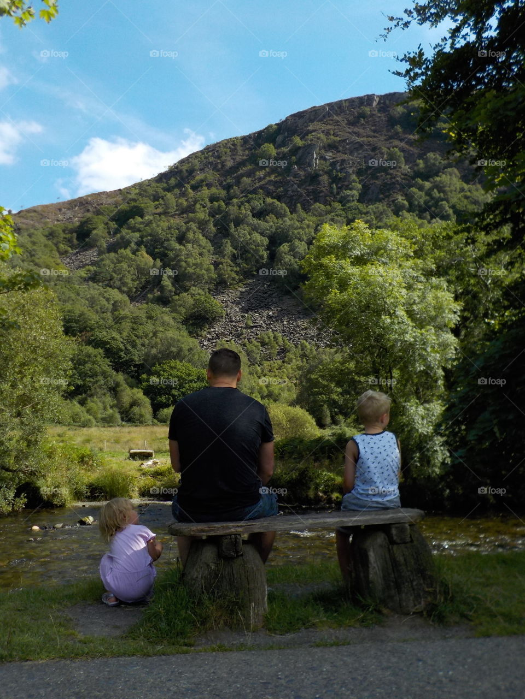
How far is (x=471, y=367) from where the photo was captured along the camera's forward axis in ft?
32.1

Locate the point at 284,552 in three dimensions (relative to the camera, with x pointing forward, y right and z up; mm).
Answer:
(13898, 538, -4935)

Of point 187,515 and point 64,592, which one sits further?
point 64,592

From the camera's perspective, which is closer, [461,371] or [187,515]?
[187,515]

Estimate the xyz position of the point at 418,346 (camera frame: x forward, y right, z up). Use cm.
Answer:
(2391, 650, 13)

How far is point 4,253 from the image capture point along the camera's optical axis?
32.7ft

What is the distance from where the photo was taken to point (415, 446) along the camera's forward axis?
22438 millimetres

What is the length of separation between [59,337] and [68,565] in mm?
13328

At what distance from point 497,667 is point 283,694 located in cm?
133

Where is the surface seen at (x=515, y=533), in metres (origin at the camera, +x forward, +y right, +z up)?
(15.16, 6.70, -4.87)

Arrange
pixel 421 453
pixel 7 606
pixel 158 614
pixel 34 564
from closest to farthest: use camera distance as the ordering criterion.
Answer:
pixel 158 614, pixel 7 606, pixel 34 564, pixel 421 453

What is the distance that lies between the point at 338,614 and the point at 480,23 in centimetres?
1014

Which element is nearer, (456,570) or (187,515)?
(187,515)

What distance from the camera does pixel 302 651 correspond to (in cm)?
397

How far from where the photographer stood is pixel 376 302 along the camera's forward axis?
2539 cm

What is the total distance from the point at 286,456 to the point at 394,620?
24944mm

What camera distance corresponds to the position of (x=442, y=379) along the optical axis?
24594 mm

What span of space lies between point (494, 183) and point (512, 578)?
18.5 ft

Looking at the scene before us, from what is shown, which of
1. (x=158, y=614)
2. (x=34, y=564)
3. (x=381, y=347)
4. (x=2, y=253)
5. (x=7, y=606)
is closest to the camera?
(x=158, y=614)

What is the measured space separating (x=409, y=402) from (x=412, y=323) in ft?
11.9

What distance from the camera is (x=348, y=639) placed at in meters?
4.21

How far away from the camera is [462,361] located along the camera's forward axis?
10.5m

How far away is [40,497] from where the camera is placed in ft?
79.6
